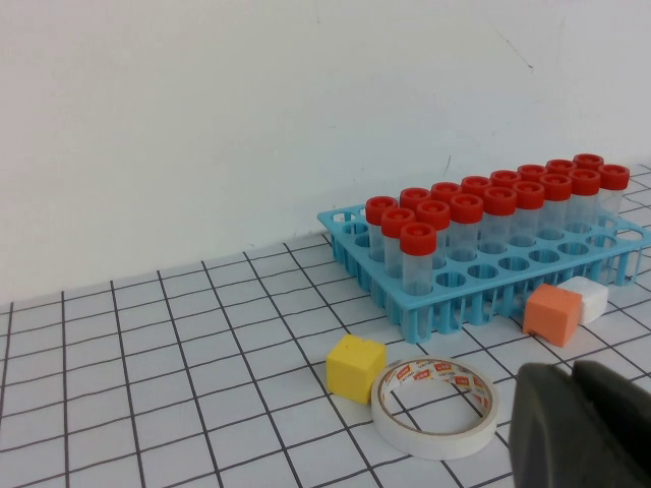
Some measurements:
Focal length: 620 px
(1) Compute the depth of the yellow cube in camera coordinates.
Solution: 0.459 meters
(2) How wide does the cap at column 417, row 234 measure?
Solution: 0.028 meters
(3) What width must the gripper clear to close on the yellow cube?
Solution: 0.040 meters
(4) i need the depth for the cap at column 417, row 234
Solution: 0.506 meters
